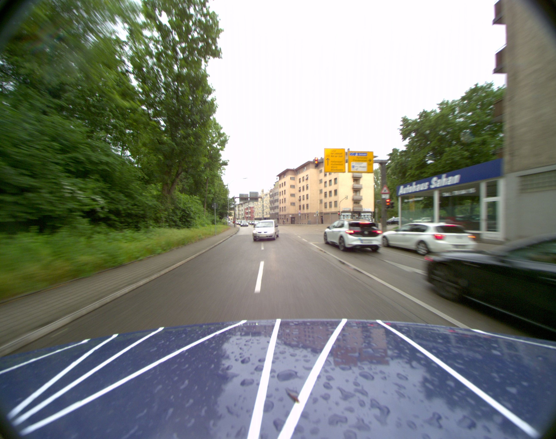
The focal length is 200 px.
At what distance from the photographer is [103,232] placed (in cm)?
1087

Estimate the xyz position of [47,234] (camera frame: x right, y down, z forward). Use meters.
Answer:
(-9.18, 0.52, 7.76)

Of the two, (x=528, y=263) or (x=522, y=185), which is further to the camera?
(x=522, y=185)

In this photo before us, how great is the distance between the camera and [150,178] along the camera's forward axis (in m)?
33.9

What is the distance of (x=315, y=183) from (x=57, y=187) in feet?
172

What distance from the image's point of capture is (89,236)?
10.1m

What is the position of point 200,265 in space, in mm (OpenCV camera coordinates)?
(-3055, 1705, 7535)

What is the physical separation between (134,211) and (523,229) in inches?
819

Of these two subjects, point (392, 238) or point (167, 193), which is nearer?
point (392, 238)

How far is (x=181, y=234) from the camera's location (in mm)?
12997

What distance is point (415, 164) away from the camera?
71.6 ft

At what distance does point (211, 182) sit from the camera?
41480 mm

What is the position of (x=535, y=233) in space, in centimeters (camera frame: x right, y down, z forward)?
(1148, 55, 874)

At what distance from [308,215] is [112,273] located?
177 feet

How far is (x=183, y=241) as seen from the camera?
38.1ft

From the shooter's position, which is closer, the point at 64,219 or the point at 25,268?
the point at 25,268

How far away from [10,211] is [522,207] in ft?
66.3

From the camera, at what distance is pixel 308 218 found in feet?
189

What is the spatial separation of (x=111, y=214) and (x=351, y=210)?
46.5 meters

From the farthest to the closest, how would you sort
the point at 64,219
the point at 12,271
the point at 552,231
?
the point at 552,231
the point at 64,219
the point at 12,271

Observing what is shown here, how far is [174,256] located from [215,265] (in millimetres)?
2732

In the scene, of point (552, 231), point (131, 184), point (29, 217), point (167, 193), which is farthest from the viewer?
point (167, 193)

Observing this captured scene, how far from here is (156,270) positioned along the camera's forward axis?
21.1 ft
